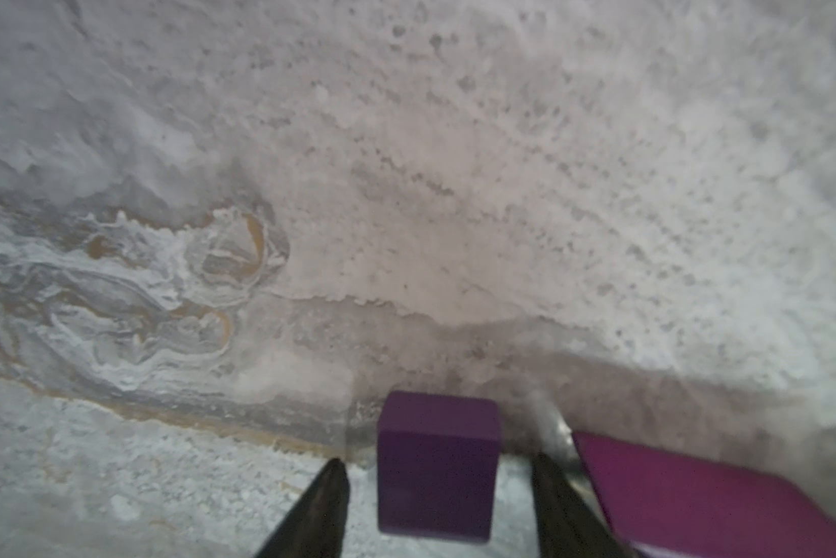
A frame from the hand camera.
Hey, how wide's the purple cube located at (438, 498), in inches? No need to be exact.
approximately 1 in
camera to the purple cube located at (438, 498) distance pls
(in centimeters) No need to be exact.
approximately 8 cm
